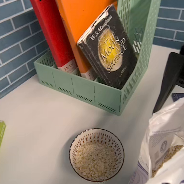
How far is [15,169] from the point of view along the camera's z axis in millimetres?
367

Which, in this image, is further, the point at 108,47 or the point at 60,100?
the point at 60,100

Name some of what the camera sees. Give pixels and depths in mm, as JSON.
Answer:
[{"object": "breakfast bowl", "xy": [96, 134], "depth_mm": 378}]

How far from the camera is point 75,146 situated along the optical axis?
0.36m

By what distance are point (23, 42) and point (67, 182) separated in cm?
47.1

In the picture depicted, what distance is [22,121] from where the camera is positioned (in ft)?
1.55

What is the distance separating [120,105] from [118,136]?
76mm

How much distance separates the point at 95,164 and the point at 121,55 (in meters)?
0.29

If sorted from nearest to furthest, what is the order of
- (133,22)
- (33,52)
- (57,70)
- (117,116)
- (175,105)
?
1. (175,105)
2. (117,116)
3. (57,70)
4. (133,22)
5. (33,52)

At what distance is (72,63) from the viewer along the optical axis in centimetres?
52.2

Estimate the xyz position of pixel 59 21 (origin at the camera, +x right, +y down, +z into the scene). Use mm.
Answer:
(-95, -188, 467)

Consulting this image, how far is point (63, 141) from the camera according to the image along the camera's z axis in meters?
0.42

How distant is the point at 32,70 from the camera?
25.93 inches

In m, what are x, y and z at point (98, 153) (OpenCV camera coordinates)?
(0.012, 0.123, 0.351)

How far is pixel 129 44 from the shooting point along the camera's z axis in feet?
1.61

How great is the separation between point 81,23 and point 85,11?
3.3 centimetres

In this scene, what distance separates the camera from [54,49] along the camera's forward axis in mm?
468

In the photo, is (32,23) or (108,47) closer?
(108,47)
